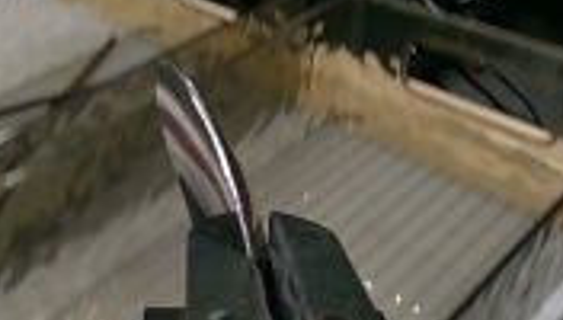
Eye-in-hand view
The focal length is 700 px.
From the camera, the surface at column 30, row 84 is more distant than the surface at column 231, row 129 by 9.9 cm.
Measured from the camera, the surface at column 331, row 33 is 37.4 cm away.
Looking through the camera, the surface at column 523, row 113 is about 36.2 cm away.
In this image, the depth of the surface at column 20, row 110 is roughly 40.8 cm.
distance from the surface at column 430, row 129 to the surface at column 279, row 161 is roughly 7.9 cm
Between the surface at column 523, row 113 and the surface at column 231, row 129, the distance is 14.3 cm.
